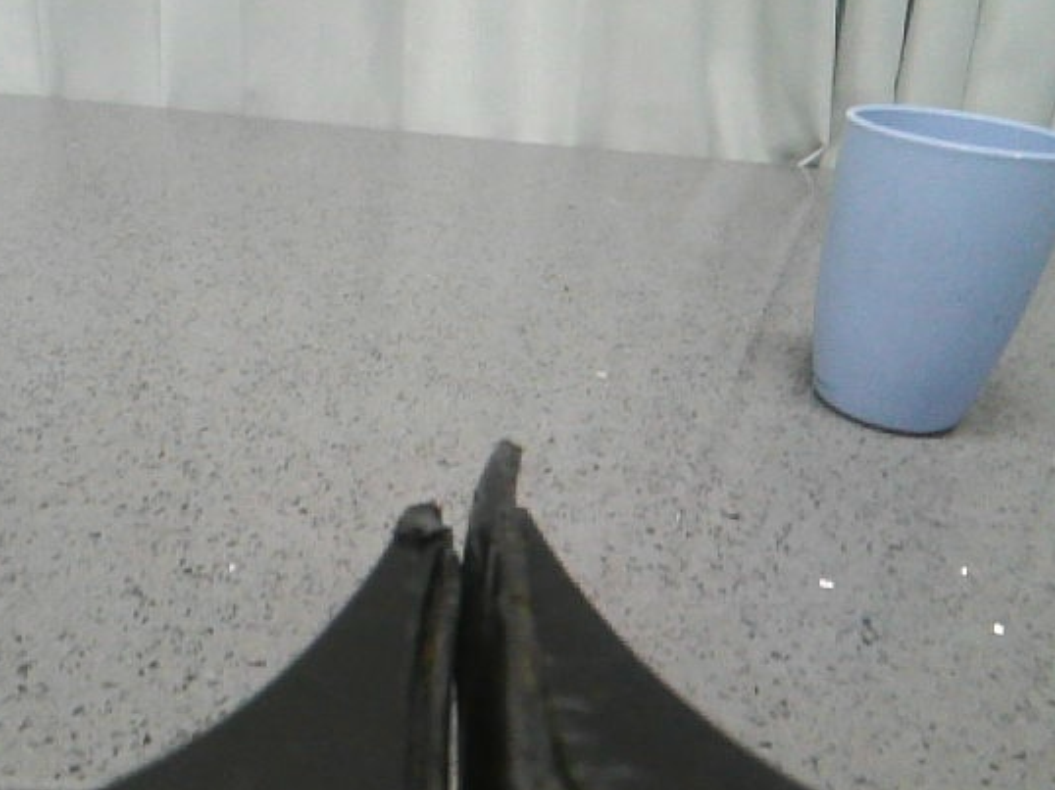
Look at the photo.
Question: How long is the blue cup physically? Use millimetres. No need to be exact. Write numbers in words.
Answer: one hundred twenty-three millimetres

